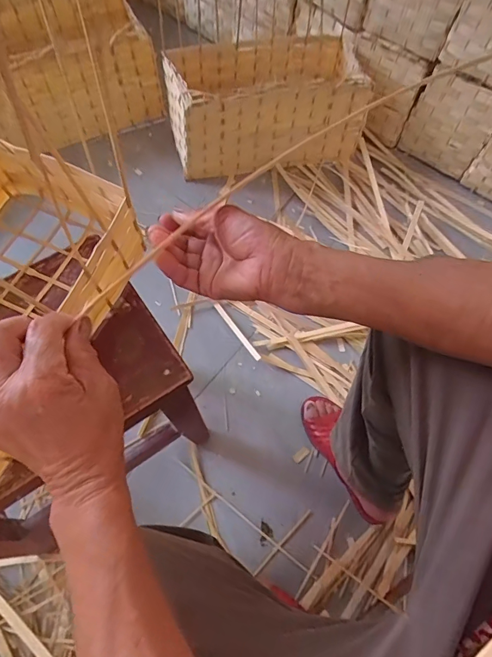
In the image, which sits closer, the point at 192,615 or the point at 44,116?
the point at 192,615

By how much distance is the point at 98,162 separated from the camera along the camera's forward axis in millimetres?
1025

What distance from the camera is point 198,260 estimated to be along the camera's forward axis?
38.4 cm

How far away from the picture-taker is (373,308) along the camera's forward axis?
32.0cm

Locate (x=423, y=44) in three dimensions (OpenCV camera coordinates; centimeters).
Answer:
(37.9, -60.7, 88.7)

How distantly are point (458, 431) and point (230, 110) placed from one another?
31.93 inches

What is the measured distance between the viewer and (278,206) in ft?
3.255

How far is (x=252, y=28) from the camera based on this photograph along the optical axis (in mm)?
1188

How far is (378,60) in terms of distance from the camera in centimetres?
98.7

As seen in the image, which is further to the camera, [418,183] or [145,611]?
[418,183]

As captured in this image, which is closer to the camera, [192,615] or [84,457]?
[84,457]

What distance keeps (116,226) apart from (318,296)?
0.683ft

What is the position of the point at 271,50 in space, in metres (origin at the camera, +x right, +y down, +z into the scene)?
(0.061, -0.673, 1.008)

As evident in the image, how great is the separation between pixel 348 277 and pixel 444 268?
7.4cm

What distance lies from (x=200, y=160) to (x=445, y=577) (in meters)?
0.922

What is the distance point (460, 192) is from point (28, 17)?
1126 millimetres

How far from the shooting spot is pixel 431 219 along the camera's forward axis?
0.970m

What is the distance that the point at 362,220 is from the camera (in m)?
0.967

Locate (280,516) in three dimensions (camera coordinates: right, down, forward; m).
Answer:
(0.059, 0.325, 0.718)

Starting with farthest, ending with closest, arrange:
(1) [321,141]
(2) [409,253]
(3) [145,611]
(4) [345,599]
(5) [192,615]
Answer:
1. (1) [321,141]
2. (2) [409,253]
3. (4) [345,599]
4. (5) [192,615]
5. (3) [145,611]

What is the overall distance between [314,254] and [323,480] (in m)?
0.527

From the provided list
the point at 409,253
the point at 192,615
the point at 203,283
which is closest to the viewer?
the point at 192,615

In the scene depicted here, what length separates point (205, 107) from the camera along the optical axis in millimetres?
860
